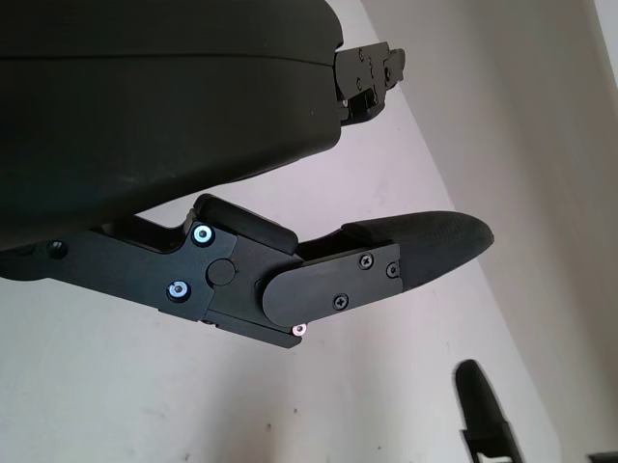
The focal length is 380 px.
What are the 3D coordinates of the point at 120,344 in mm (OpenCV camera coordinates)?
(-88, 55, 176)

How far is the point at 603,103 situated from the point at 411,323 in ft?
1.11

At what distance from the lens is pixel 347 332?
310 mm

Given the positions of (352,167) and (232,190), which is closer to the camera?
(232,190)

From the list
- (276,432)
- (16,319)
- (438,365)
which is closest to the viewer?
(16,319)

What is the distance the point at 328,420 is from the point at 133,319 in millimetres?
163

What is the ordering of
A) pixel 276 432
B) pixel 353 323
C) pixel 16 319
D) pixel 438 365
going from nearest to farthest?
pixel 16 319, pixel 276 432, pixel 353 323, pixel 438 365

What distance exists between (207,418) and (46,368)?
84 mm

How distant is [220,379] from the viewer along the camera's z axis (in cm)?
21.3

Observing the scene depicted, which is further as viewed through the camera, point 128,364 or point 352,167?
point 352,167

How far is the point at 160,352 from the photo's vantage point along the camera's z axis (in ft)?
0.62

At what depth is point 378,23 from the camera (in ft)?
1.62

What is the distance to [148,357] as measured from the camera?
0.18m

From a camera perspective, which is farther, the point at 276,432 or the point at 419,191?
the point at 419,191

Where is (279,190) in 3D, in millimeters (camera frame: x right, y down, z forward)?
(-22, -29, 291)

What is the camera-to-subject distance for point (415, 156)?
0.51m

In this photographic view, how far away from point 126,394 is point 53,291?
0.06 metres

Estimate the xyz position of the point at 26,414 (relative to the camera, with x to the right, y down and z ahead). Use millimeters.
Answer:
(-107, 71, 143)

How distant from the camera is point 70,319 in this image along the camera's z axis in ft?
0.53

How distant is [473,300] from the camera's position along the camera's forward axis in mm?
550

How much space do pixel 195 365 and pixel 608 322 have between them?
65.7 cm

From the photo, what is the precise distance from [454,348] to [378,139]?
0.27 meters

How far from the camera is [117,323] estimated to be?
17.7cm
